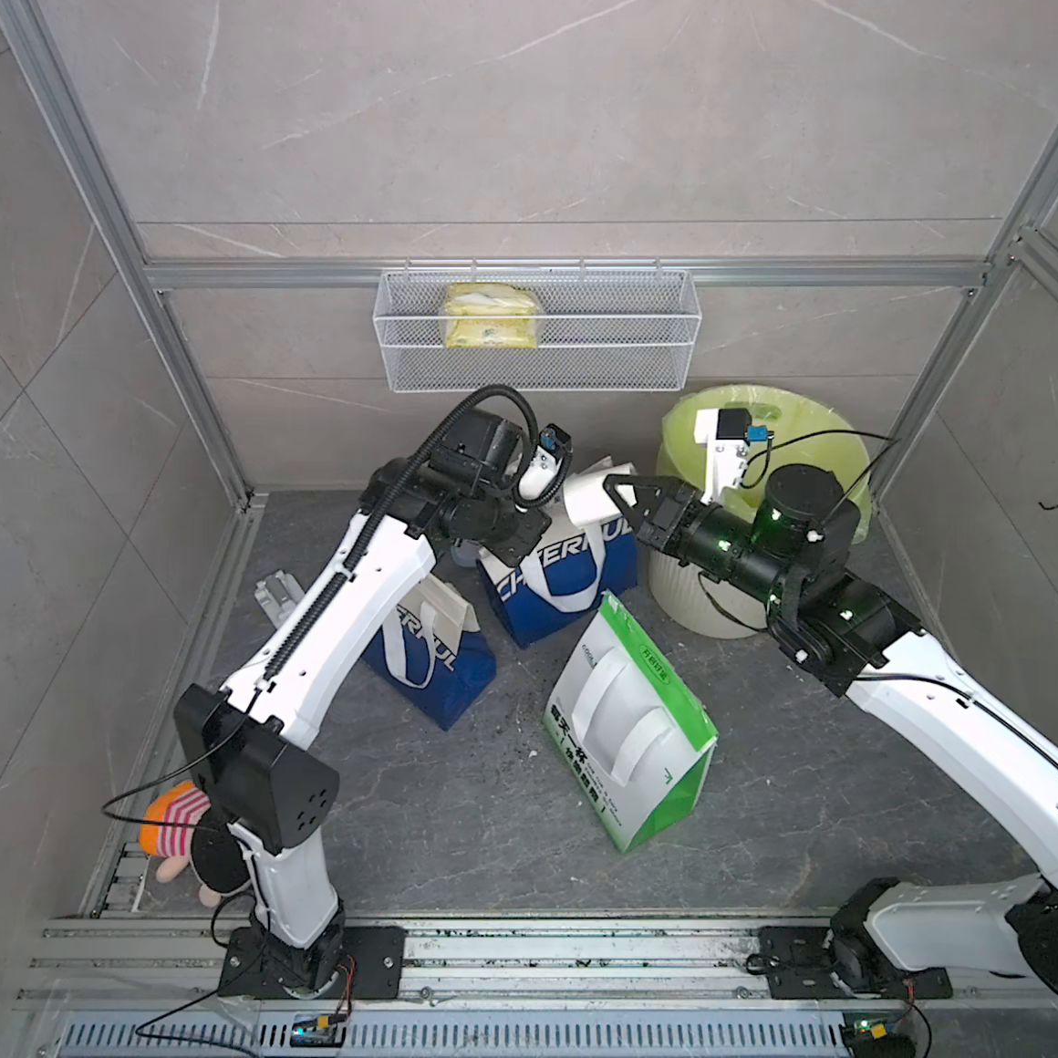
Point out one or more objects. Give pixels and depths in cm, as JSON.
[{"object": "white wire mesh basket", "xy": [592, 333], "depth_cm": 90.6}, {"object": "yellow wet wipes pack", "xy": [477, 316], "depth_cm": 88.8}]
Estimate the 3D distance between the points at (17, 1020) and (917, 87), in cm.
146.3
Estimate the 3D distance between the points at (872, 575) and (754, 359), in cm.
41.1
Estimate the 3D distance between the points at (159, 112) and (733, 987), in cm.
121.7
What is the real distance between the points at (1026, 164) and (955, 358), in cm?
26.8
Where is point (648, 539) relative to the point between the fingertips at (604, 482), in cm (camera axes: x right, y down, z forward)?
3.0, 5.8, -7.7
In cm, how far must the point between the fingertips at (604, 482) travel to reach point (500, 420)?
12.8
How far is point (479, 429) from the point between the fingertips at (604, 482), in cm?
14.7
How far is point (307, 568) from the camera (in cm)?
111.5
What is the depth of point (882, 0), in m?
0.718
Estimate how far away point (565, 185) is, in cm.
85.9
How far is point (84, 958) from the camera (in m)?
0.768
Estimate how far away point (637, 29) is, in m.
0.730
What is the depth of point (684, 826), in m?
0.847
